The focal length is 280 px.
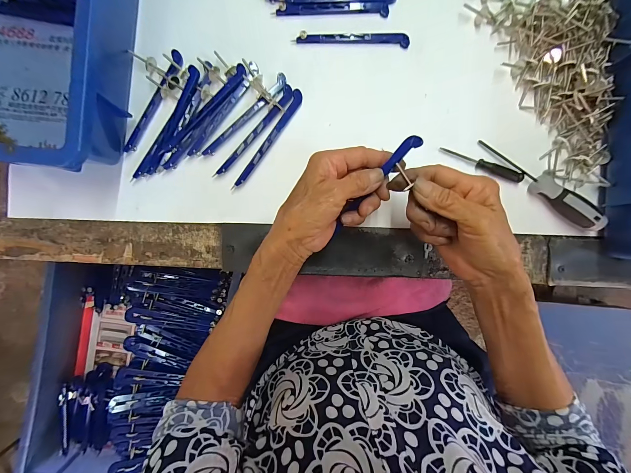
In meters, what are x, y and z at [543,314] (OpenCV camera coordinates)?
(0.737, 0.254, 0.891)

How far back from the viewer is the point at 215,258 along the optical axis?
30.3 cm

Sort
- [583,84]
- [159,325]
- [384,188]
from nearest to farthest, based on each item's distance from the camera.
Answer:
[384,188] → [583,84] → [159,325]

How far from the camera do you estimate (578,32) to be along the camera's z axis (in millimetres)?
290

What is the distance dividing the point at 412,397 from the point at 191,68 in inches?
15.02

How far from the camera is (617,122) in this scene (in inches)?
11.44

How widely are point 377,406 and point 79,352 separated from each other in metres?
0.52

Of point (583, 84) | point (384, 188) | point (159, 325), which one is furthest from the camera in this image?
point (159, 325)

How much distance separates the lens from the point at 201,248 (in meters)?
0.30

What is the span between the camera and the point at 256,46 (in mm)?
299

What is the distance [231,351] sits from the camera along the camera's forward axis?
0.792ft

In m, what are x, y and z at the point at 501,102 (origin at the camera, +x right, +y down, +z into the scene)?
(0.208, -0.150, 0.308)

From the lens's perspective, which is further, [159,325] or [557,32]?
[159,325]

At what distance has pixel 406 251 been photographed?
0.29 meters

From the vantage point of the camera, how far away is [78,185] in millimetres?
291

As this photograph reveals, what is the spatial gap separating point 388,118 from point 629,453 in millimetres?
1356

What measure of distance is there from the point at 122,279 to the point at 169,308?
127 millimetres

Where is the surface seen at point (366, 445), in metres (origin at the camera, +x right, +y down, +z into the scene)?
(0.036, 0.147, 0.194)

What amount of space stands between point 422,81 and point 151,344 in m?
0.49

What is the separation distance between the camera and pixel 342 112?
0.30m

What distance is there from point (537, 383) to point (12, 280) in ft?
4.93

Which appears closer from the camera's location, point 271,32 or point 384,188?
point 384,188
